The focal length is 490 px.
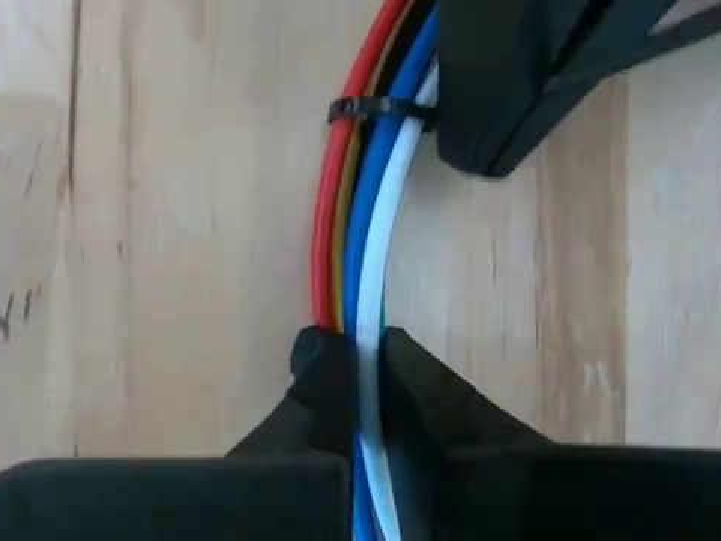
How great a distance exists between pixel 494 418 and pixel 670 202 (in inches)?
2.91

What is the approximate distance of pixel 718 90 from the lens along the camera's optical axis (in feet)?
0.370

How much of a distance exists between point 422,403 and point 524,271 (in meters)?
0.047

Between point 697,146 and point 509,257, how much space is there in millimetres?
49

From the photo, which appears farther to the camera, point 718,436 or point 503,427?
point 718,436

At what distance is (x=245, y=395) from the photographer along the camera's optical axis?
97 millimetres

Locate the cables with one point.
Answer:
(358, 239)

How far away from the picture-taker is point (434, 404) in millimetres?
71

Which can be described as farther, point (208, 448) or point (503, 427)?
point (208, 448)

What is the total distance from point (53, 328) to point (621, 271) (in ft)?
0.390

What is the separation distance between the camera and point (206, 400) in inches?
3.75

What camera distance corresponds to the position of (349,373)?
8.0 cm

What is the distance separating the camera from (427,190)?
0.103m

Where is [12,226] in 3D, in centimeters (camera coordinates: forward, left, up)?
(8.9, 6.8, 0.9)

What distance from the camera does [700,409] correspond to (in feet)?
0.370

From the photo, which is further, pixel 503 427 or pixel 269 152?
pixel 269 152

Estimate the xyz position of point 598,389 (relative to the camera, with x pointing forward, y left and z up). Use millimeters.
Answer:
(109, -51, -26)

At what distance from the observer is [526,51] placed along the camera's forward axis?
0.236 feet
